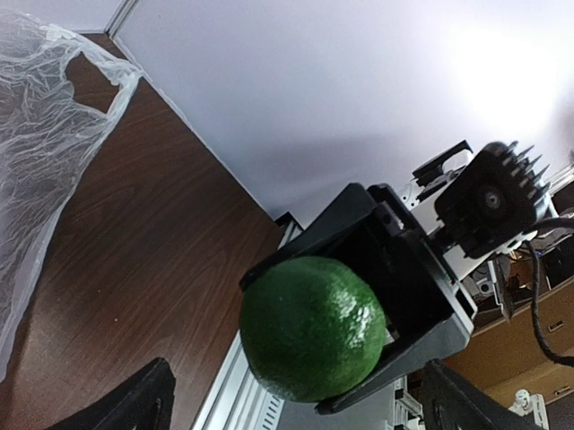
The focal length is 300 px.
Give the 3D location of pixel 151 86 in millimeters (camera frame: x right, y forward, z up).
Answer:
(-339, 609, 325)

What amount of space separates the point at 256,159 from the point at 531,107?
67.0 cm

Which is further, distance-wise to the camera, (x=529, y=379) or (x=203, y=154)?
(x=529, y=379)

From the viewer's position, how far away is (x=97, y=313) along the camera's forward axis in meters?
0.297

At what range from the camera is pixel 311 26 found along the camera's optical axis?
1.779ft

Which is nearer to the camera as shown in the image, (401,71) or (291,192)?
(401,71)

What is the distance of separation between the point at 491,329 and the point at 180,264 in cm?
268.2

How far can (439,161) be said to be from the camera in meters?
0.465

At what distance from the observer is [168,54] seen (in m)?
0.624

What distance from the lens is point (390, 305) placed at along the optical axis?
0.165 m

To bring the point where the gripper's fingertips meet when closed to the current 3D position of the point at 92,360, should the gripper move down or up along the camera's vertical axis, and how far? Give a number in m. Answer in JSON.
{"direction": "down", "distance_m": 0.100}

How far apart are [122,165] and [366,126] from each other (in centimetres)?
49.4

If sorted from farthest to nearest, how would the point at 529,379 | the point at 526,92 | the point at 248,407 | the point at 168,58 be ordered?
the point at 529,379, the point at 168,58, the point at 526,92, the point at 248,407

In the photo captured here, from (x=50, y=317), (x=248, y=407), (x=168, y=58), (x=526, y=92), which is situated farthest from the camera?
(x=168, y=58)

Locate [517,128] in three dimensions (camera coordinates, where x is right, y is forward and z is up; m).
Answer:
(0.506, 0.536, 0.217)

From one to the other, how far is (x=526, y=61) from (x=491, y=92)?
0.123 meters

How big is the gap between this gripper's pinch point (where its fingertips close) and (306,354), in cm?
1.0

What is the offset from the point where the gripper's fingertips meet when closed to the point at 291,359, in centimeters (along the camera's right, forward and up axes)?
(-0.2, 0.7, 0.4)

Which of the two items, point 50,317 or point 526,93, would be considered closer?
point 50,317

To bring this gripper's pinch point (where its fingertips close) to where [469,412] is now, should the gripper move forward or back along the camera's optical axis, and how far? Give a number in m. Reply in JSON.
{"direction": "back", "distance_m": 0.033}

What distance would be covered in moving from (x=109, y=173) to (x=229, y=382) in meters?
0.368

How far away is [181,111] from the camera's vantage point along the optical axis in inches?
27.28

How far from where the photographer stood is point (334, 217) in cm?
14.8

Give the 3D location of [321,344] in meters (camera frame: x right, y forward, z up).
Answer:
(0.009, 0.098, -0.042)

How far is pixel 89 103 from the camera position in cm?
43.5

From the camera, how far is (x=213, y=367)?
383mm

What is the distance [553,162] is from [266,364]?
80.4 cm
